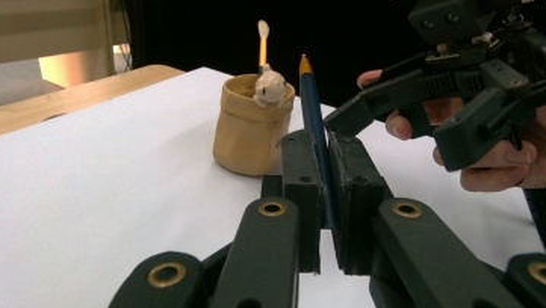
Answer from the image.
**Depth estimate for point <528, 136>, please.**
8.9 inches

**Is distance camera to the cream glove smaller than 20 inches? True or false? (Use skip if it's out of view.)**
skip

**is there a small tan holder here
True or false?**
true

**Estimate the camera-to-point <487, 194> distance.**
13.8 inches

